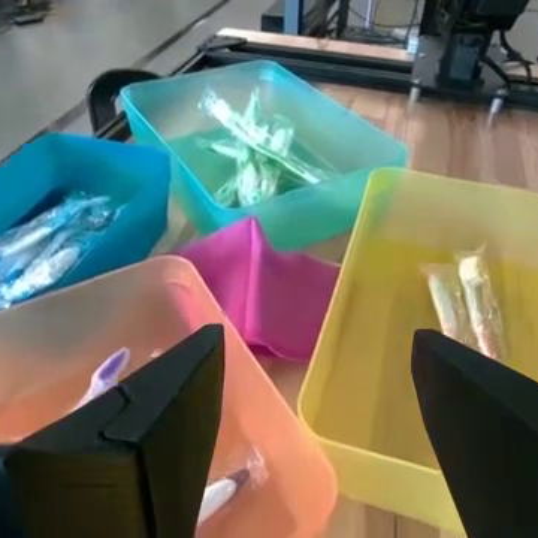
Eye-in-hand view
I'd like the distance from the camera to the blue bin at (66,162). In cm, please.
44.1 centimeters
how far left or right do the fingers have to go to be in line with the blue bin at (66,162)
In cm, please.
20.3 centimeters to the left
